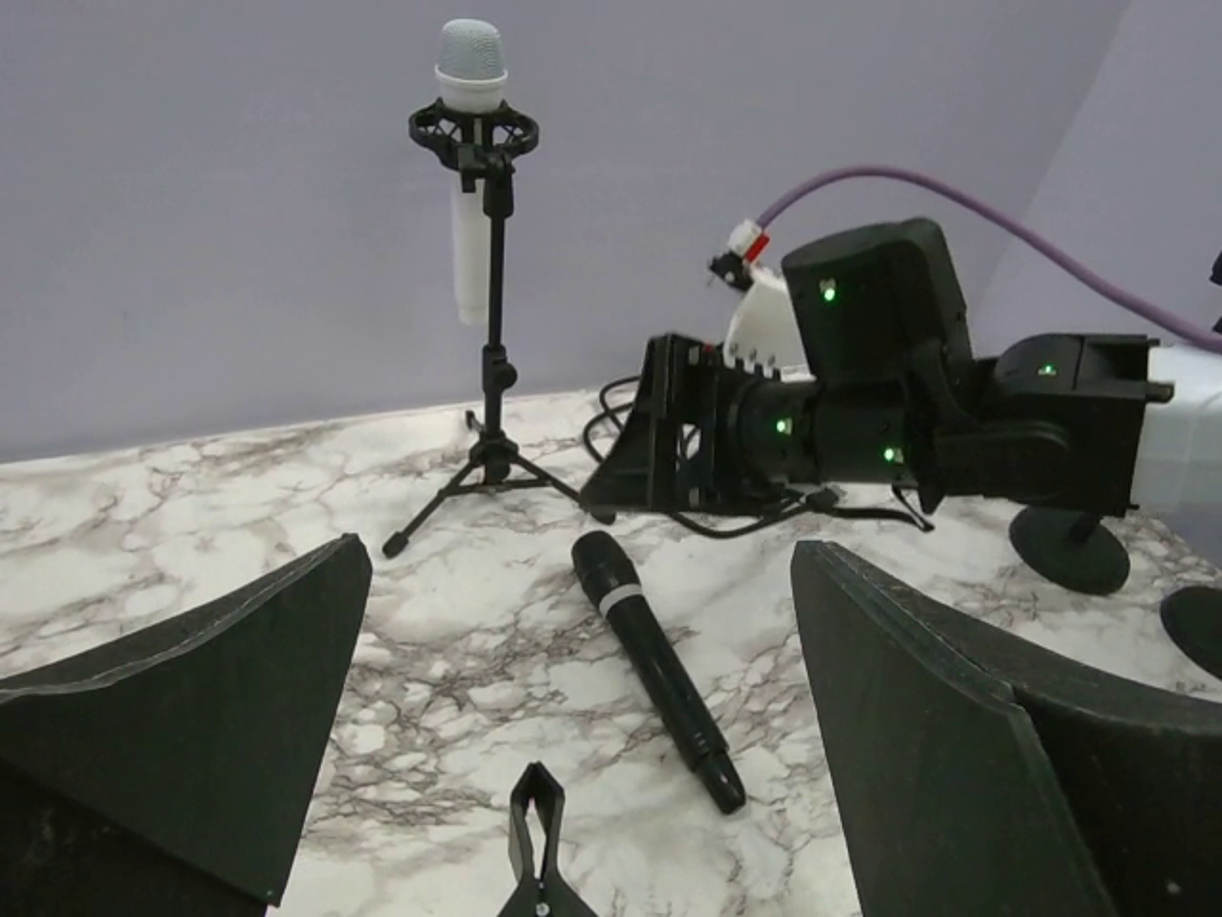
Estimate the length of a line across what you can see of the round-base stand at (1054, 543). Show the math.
Real size ≈ 11.2 cm
Edges: (1011, 529), (1128, 569)
Size in pixels = √((1128 − 1011)² + (569 − 529)²) = 124 px
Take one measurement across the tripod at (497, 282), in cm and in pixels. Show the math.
Real size ≈ 31.2 cm
Edges: (484, 492), (508, 107)
Size in pixels = √((508 − 484)² + (492 − 107)²) = 386 px
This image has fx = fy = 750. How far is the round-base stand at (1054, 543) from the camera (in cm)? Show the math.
Depth = focal length × real size / size in pixels = 750 × 11.2 / 124 = 67.7 cm
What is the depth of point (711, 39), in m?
0.64
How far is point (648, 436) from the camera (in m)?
0.43
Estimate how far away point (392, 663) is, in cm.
54.1
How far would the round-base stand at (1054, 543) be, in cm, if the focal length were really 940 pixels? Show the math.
Depth = focal length × real size / size in pixels = 940 × 11.2 / 124 = 84.9 cm
